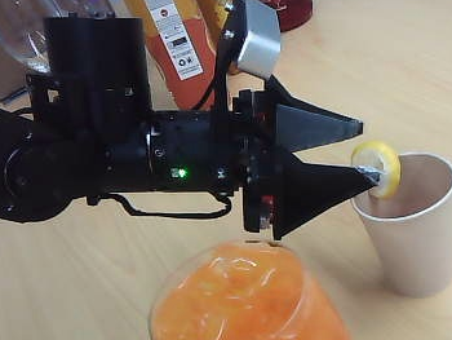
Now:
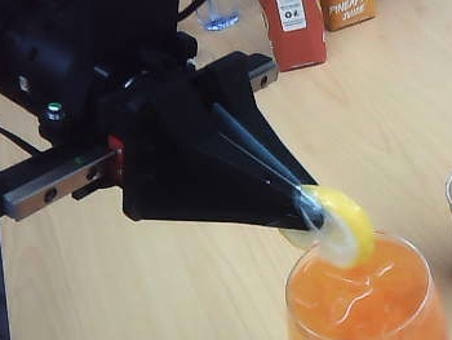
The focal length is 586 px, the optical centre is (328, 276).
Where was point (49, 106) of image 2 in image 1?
moved
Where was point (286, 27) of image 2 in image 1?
[182, 75]
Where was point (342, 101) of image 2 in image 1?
hidden
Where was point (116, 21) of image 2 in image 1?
moved
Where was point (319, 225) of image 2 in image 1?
moved
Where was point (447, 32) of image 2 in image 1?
[346, 57]
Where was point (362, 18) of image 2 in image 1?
hidden
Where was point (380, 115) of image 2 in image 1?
hidden
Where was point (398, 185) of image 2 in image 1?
hidden
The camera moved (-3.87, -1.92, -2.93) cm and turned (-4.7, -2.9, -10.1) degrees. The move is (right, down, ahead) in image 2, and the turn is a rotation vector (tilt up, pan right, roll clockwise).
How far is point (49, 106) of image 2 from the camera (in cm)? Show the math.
Match in image 1: it moved, so can't triangulate
Depth by eye: about 23.6 cm
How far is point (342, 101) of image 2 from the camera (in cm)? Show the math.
Match in image 1: hidden, so can't triangulate
Depth by eye: about 71.9 cm
